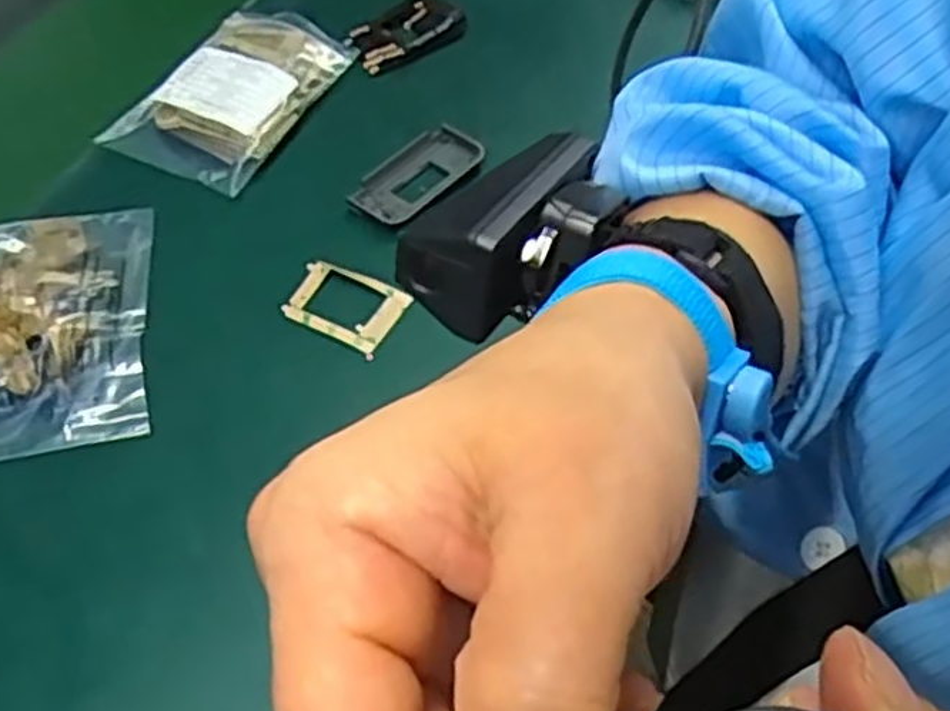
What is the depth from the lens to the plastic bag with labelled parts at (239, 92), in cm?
51.6
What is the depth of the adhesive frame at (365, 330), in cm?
44.2
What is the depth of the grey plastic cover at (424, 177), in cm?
48.9
